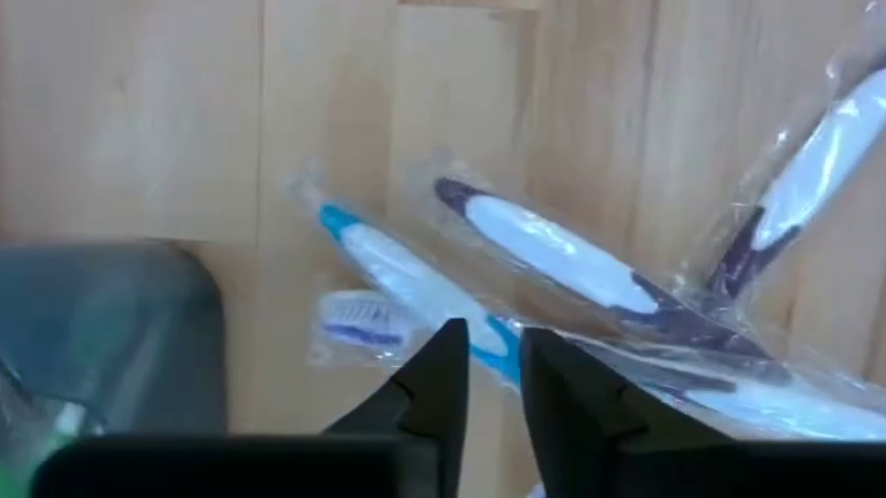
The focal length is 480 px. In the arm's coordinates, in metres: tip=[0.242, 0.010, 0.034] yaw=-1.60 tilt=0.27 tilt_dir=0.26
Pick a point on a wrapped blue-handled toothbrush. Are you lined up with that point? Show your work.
Wrapped blue-handled toothbrush: at (485, 337)
Spot straight below the gripper: (494, 306)
Error right in the image ≈ -0.002 m
Error up in the image ≈ -0.008 m
Image right, in the arm's axes = (cos(yaw), sin(yaw)) = (cos(-1.60), sin(-1.60)) = (-0.029, -1.000)
Image up, in the arm's axes = (-sin(yaw), cos(yaw)) = (1.000, -0.029)
Move = error right × image right + error up × image up = -0.002 × (-0.029, -1.000) + (-0.008) × (1.000, -0.029) = (-0.008, 0.002) m
Goal = tip + move = (0.242, 0.010) + (-0.008, 0.002) = (0.234, 0.012) m
Length of the move = √((-0.008)² + 0.002²) = 0.008 m
Lined up (within 0.02 m)? 0.008 < 0.02, so yes
